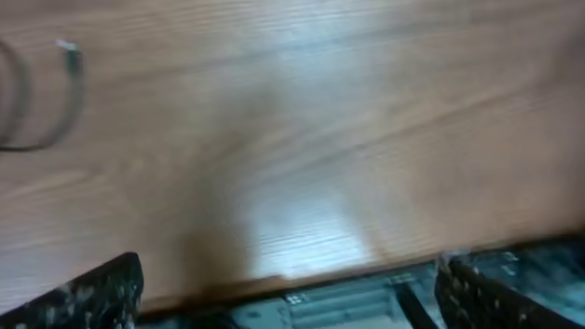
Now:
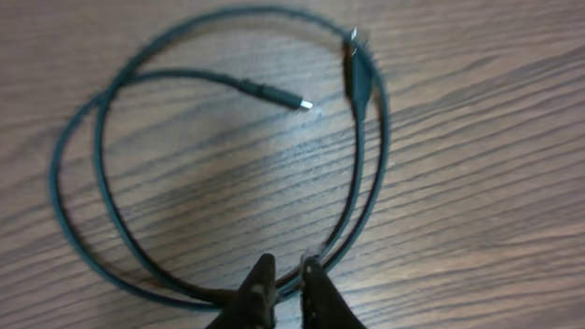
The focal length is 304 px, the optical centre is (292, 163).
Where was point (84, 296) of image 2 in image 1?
out of view
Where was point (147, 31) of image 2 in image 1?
out of view
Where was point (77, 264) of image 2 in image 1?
out of view
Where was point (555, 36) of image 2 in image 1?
out of view
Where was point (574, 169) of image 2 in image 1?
out of view
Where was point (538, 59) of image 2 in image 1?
out of view
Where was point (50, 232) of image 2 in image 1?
out of view
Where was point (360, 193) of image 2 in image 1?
out of view
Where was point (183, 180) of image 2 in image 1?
out of view
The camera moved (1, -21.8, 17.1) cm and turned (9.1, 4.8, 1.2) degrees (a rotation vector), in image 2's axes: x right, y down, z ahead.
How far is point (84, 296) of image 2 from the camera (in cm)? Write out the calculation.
Match in image 1: out of view, so can't triangulate
Depth ≈ 16.5 cm
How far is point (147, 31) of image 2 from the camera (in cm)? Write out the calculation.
Match in image 1: out of view, so can't triangulate
Depth ≈ 16.4 cm
